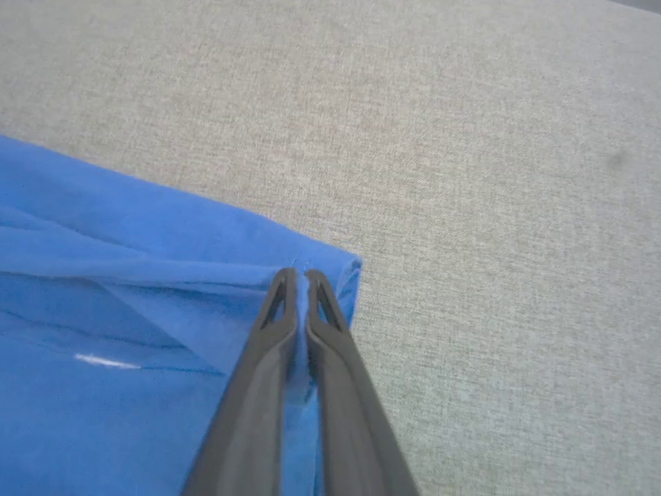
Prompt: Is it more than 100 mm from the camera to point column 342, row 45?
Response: Yes.

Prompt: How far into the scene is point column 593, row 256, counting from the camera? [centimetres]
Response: 17.3 cm.

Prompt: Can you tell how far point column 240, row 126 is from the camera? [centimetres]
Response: 17.4 cm.

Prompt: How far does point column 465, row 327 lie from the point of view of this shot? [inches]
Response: 6.0 in.

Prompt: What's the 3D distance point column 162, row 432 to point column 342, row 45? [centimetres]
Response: 22.0 cm.

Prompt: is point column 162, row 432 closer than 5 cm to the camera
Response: No.

